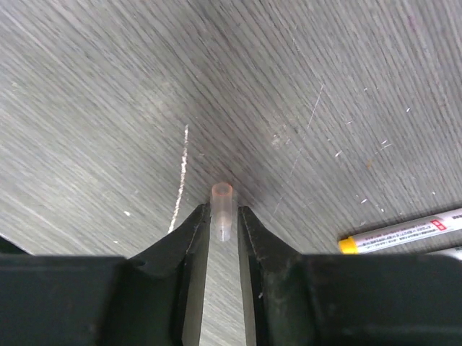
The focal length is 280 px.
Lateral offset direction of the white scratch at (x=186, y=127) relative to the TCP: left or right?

left

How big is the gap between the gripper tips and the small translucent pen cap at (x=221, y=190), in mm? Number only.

11

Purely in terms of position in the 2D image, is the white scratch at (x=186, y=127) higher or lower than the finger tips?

higher

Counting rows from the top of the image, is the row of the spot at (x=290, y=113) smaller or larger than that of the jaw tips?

smaller

